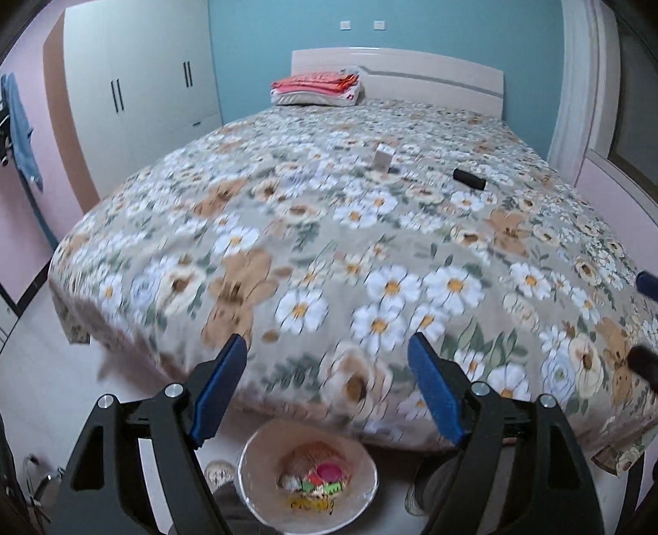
Input: please estimate depth for the bed located at <330, 232>
I need it in centimeters. Answer "missing" if you can't see it.
Output: Approx. 40.3 centimeters
Input: Where in the image can you see the headboard? Answer "missing" if you can't see it.
Output: <435, 80>
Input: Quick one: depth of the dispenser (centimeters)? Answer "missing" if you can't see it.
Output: missing
